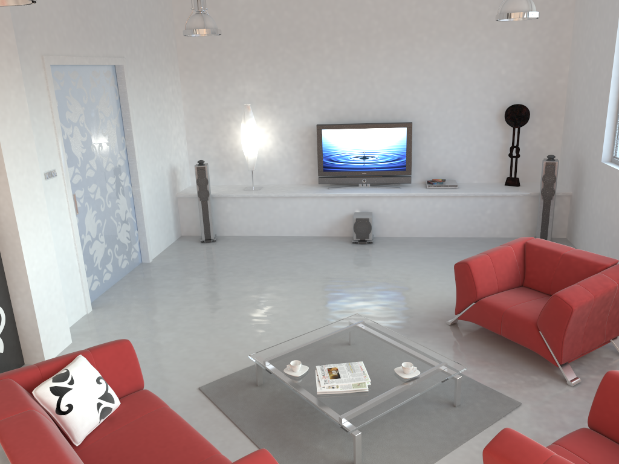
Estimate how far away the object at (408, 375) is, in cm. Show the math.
Opposite edges: (394, 371), (419, 371)
Actual span ≈ 17.6 cm
Span in pixels = 419 - 394 = 25 px
Focal length ≈ 540 px
Distance = focal length × actual span / span in pixels = 540 × 17.6 / 25 = 380.2 cm
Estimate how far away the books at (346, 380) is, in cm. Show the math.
Opposite edges: (315, 381), (369, 376)
Actual span ≈ 36.9 cm
Span in pixels = √((369 - 315)² + (381 - 376)²) = 54 px
Distance = focal length × actual span / span in pixels = 540 × 36.9 / 54 = 369.0 cm
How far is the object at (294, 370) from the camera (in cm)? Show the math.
Opposite edges: (287, 364), (303, 376)
Actual span ≈ 13.9 cm
Span in pixels = √((303 - 287)² + (376 - 364)²) = 20 px
Distance = focal length × actual span / span in pixels = 540 × 13.9 / 20 = 375.3 cm
